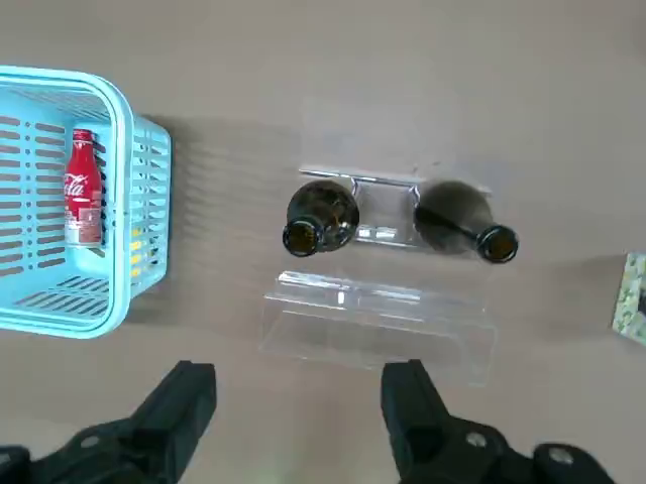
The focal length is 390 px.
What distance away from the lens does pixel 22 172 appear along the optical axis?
1.821 feet

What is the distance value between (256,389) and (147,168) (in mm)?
398

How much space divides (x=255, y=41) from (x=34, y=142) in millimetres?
358

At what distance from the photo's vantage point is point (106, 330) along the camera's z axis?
1.600 feet

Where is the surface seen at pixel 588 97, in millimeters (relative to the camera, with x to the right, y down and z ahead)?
(373, -212, 550)

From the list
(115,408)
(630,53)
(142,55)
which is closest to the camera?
(630,53)

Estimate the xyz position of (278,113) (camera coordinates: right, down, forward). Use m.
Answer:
(-0.074, -0.204, 0.597)

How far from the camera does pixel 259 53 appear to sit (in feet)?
1.93

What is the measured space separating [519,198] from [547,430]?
14.95 inches

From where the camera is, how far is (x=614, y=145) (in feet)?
1.82

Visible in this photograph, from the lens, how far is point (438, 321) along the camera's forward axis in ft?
2.02

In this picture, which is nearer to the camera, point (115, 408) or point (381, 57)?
point (381, 57)

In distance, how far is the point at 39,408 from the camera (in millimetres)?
718

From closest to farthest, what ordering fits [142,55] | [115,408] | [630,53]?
[630,53] → [142,55] → [115,408]

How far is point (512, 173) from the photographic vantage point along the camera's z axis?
57.5 centimetres

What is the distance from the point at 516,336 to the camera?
609 millimetres

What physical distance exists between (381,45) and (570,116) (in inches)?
11.48

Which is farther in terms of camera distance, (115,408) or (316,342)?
(115,408)

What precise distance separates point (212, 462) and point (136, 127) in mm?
580

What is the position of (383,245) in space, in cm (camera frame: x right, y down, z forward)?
(8.9, -0.1, 61.0)

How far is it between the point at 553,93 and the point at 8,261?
81.2 cm

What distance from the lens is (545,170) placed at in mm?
570

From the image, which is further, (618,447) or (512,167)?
(618,447)
